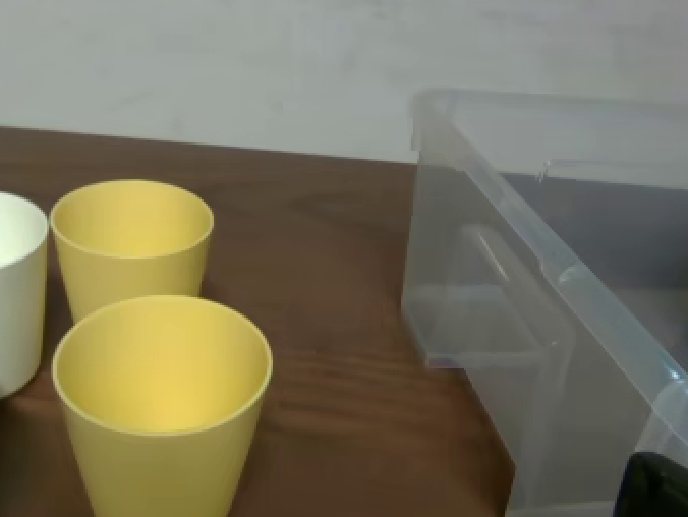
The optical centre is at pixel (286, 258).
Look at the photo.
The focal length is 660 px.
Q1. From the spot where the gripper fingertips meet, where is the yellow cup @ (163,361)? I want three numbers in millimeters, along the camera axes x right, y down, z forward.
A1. (-50, 9, 177)

